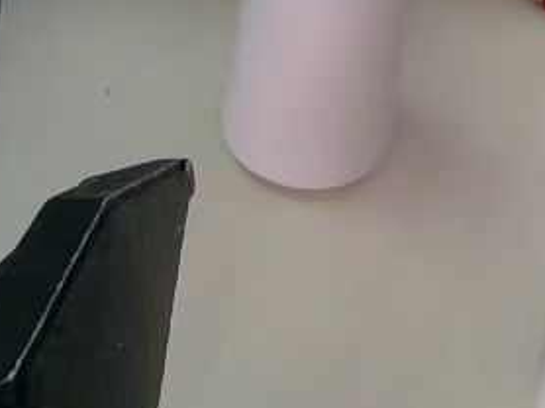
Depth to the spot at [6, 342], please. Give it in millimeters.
64 millimeters.
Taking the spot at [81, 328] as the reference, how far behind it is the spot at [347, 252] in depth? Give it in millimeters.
263 millimeters.
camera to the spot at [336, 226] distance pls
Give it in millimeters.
341 millimeters.
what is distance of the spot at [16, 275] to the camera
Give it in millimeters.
70 millimeters.
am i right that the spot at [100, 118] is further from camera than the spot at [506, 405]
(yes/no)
Yes.
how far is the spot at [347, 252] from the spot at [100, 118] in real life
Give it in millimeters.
130 millimeters.
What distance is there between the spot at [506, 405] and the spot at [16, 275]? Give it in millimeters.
263 millimeters.
